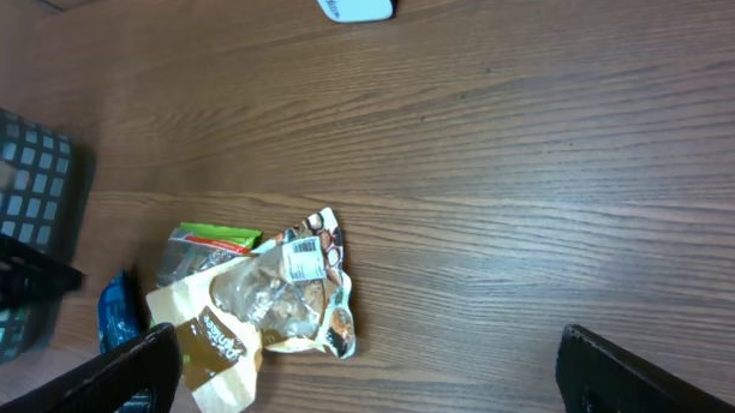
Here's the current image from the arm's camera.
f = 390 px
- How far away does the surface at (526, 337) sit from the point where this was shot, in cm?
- About 33.1cm from the camera.
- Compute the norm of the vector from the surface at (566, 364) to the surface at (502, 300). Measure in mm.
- My estimate is 266mm.
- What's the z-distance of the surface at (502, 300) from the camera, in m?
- Looks like 0.344m.
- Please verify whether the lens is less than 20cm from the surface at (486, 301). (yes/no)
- No
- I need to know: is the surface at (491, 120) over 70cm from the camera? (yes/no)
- No
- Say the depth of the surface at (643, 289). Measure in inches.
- Estimated at 11.9in.
